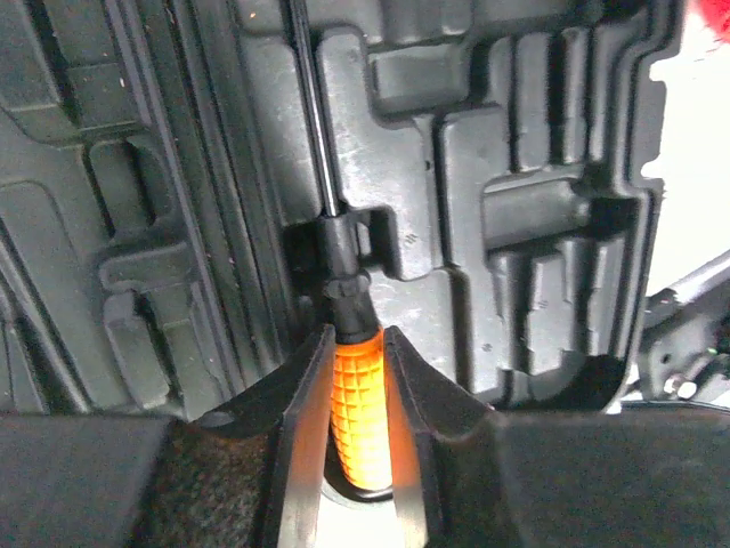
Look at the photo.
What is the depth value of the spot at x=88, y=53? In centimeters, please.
11.6 cm.
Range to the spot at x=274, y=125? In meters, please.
0.126 m.
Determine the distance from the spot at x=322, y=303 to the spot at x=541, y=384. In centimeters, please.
12.1 cm.
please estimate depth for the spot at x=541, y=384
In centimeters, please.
21.0 cm.
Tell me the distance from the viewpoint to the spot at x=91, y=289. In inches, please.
5.2 in.
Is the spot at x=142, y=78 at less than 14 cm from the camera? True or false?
True.
